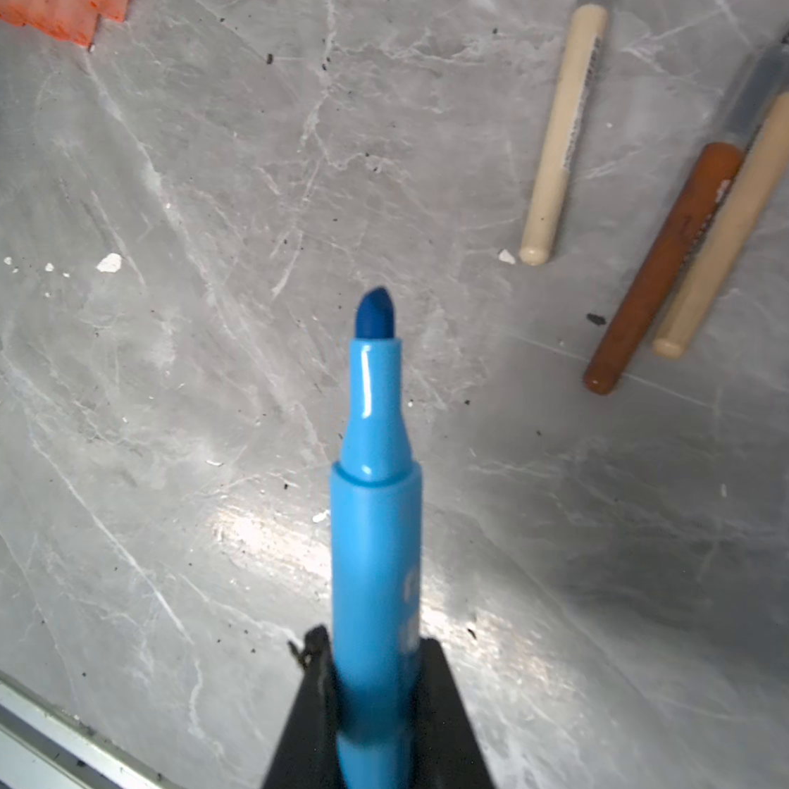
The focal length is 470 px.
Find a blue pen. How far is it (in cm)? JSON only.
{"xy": [376, 475], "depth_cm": 7.3}
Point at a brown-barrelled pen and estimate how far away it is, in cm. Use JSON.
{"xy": [724, 152], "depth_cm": 14.6}
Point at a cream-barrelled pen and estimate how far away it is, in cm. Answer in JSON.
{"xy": [588, 23], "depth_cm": 16.1}
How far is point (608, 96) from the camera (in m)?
0.17
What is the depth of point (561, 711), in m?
0.16
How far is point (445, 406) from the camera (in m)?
0.17
